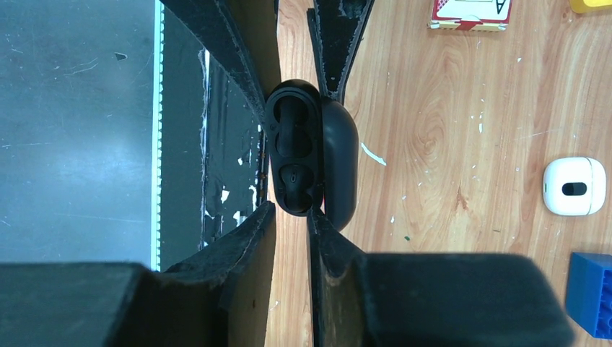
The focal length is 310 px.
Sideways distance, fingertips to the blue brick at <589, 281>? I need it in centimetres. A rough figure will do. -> 26cm to the right.
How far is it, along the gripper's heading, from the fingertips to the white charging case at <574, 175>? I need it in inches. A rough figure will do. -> About 4in.
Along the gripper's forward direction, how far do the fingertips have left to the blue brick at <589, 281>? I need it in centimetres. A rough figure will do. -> About 2cm.
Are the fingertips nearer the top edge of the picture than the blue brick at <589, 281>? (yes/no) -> Yes.
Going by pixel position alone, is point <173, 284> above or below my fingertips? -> Below.
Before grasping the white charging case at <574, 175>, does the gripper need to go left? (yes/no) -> No.
